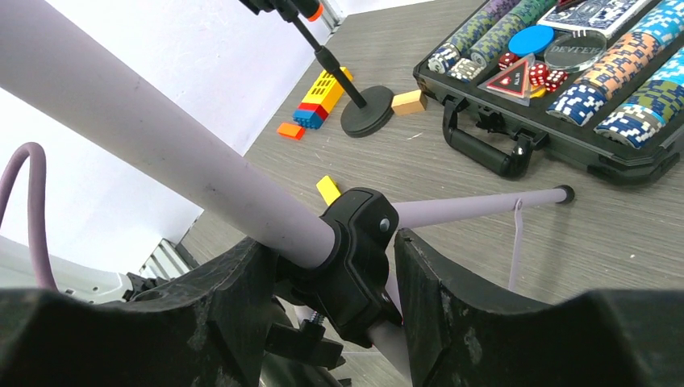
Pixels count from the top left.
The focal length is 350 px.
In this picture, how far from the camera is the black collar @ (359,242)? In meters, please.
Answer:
Roughly 0.149 m
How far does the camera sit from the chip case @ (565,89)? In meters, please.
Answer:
Roughly 0.367 m
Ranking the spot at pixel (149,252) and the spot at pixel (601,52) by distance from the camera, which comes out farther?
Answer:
The spot at pixel (149,252)
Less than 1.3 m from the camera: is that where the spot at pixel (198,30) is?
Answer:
Yes
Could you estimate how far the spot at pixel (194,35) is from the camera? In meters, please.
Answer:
Roughly 0.764 m
